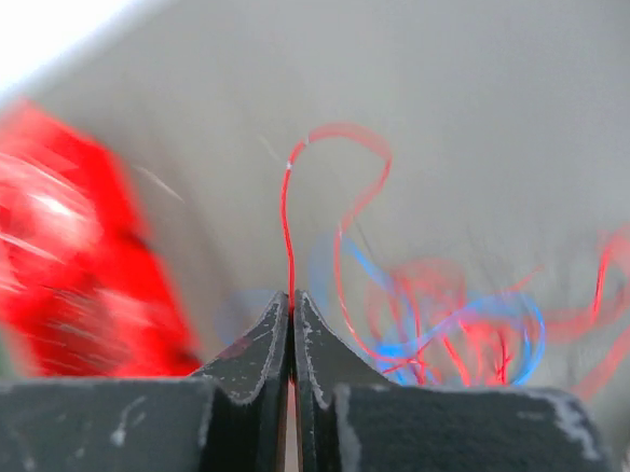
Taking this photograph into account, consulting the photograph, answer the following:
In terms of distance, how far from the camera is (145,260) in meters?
0.39

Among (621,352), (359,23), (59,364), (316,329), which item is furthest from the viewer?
(59,364)

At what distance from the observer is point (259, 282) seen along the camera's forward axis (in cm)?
38.8

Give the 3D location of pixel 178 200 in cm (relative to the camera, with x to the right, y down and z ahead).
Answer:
(-13.7, -3.5, 41.9)

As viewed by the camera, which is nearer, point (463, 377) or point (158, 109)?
point (463, 377)

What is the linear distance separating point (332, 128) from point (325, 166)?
0.03 metres

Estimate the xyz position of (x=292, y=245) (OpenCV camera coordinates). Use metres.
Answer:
(-0.020, 0.008, 0.382)

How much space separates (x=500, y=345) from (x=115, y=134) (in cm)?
42.4

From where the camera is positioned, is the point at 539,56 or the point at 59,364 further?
the point at 59,364

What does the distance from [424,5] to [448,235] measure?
198mm

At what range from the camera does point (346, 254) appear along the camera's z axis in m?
0.37

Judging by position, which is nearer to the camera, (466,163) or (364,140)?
(466,163)

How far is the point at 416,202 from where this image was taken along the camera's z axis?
1.159 feet

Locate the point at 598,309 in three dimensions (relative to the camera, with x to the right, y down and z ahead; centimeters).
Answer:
(20.7, 5.4, 31.1)

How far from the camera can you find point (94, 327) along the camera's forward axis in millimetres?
432

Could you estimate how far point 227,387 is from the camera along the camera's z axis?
0.07 meters

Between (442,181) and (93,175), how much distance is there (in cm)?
30.6

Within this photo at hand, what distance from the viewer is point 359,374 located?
7.9 cm

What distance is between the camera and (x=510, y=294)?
32.8 cm

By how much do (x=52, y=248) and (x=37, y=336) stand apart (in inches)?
3.77

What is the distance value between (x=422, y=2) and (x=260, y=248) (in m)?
0.26

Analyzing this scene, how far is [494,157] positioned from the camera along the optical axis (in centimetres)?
33.9

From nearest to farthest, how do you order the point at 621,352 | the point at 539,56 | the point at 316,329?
the point at 316,329 < the point at 621,352 < the point at 539,56
